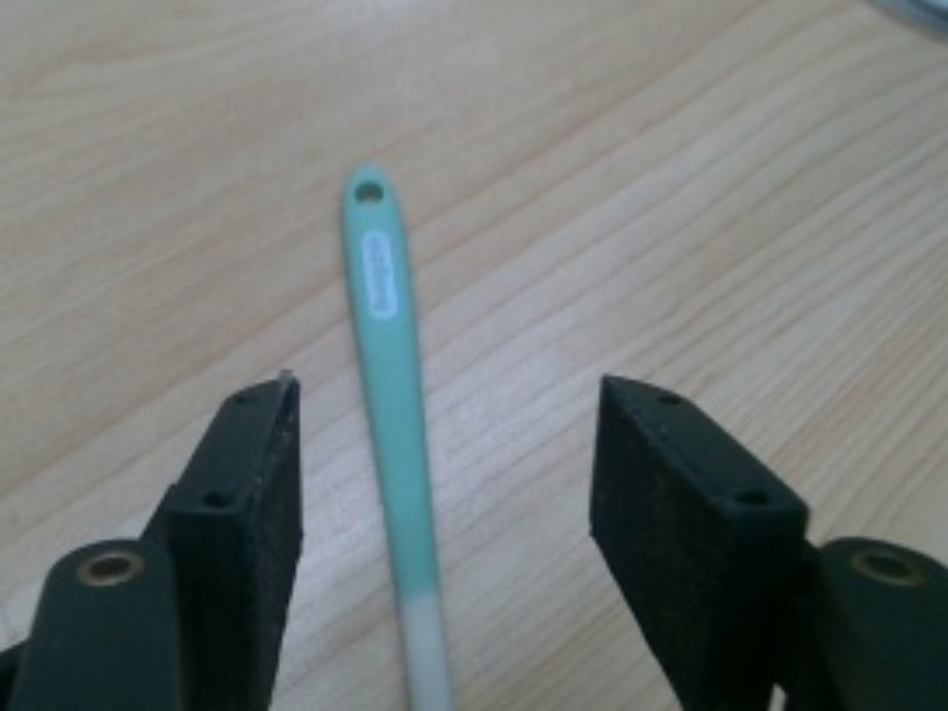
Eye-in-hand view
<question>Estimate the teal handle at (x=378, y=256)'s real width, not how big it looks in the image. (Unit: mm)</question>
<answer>Just about 13 millimetres.</answer>
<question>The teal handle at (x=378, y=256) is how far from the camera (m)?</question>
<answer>I'd say 0.188 metres.</answer>
